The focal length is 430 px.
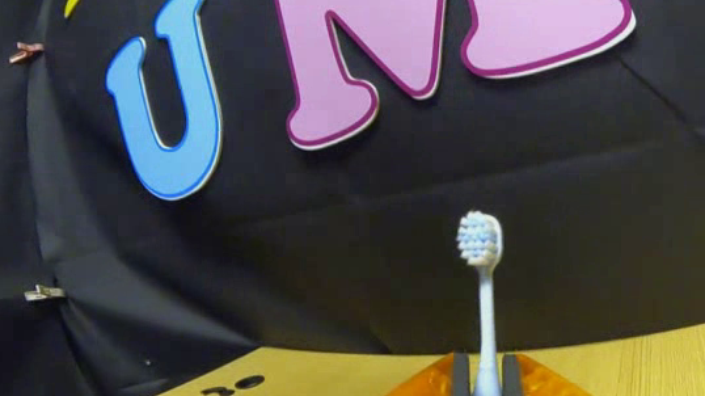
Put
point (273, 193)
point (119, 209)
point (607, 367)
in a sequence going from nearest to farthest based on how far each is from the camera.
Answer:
point (607, 367), point (273, 193), point (119, 209)

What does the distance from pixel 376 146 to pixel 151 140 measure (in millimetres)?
376

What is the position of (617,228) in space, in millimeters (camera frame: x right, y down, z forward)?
(215, 32, 296)

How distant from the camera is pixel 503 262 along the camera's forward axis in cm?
36.7

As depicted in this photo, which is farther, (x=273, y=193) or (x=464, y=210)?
(x=273, y=193)

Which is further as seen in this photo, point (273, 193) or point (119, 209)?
point (119, 209)

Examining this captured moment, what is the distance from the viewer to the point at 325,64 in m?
0.386

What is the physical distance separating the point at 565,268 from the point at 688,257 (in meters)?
0.113

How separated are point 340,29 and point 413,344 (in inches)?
16.27

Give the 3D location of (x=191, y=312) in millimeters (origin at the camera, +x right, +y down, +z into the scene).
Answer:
(-322, 245, 748)

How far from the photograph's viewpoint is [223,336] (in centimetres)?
73.9

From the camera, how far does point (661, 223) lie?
0.273 m

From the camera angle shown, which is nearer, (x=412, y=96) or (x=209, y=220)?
(x=412, y=96)

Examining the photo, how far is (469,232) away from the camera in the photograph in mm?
149

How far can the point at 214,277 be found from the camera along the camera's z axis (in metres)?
0.643

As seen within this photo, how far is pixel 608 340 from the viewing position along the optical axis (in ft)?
1.140

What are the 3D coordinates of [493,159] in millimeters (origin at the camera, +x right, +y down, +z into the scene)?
(116, -36, 333)

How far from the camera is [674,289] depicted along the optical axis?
0.286 metres

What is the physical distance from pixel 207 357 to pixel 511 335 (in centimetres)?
60.9

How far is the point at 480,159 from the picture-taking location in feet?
1.113

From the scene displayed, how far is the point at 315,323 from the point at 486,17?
48.9 cm

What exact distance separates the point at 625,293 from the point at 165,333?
80.5cm

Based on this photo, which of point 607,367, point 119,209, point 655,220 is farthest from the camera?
point 119,209
